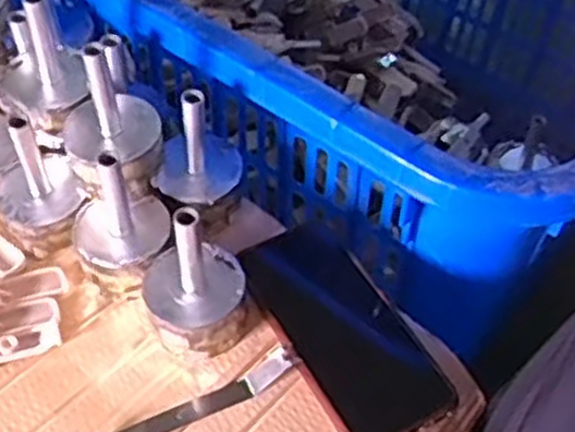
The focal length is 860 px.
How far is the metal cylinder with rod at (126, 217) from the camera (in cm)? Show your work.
Endpoints: (96, 166), (170, 239)
True size ≈ 6.6 cm
Size in the image = sqrt((170 - 96)^2 + (239 - 166)^2) = 104 px
Distance = focal length * true size / size in the image = 860 * 6.6 / 104 = 54.6 cm
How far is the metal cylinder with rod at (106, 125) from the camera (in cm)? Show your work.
Endpoints: (93, 42), (93, 189)
True size ≈ 9.1 cm
Size in the image = 189 - 42 = 147 px
Distance = focal length * true size / size in the image = 860 * 9.1 / 147 = 53.2 cm
